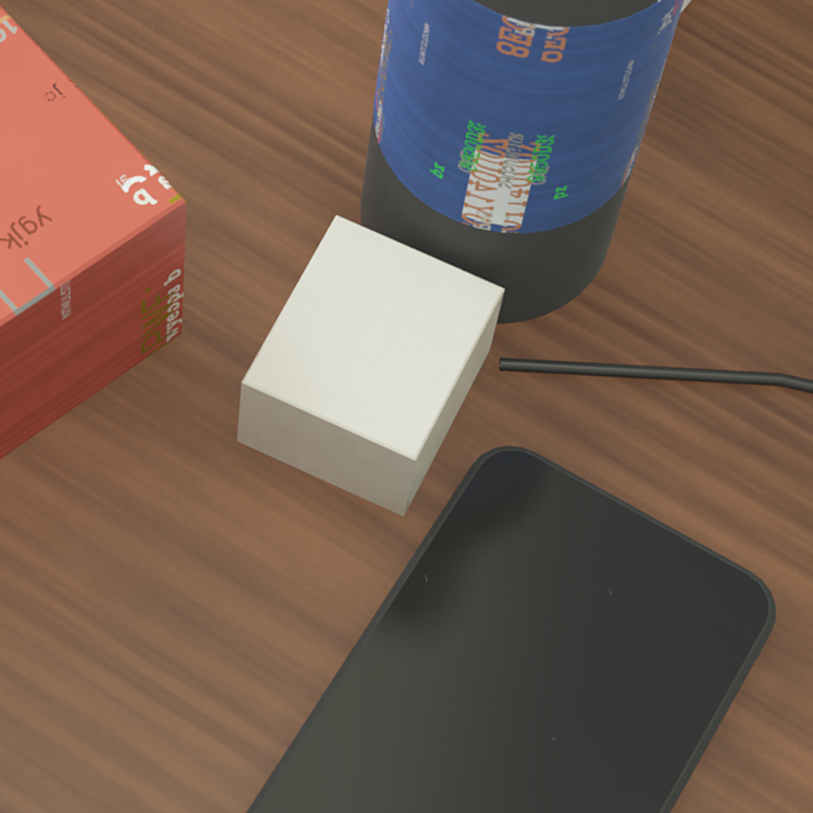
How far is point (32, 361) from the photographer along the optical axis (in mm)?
563

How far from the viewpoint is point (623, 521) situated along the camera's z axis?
0.587m

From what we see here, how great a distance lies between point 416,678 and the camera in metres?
0.565

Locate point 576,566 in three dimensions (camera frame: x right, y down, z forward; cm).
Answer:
(3.7, 3.5, 58.1)

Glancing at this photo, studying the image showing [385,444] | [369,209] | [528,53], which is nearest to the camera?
[528,53]

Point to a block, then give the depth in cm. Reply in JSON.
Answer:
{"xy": [368, 365], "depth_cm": 57.7}

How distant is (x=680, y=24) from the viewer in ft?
2.177

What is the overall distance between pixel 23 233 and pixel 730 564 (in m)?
0.169

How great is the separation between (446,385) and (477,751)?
3.11 inches

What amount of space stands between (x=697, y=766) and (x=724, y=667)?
0.072 ft

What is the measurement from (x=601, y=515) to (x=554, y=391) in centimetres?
3.7

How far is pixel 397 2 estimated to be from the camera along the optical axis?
54.8 cm

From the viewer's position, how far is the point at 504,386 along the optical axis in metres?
0.610

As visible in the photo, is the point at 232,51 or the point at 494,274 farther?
the point at 232,51

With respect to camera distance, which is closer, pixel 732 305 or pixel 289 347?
pixel 289 347

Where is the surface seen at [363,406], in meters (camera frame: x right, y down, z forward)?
(-0.009, 0.000, 0.572)

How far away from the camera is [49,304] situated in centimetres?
54.9

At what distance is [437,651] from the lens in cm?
56.8
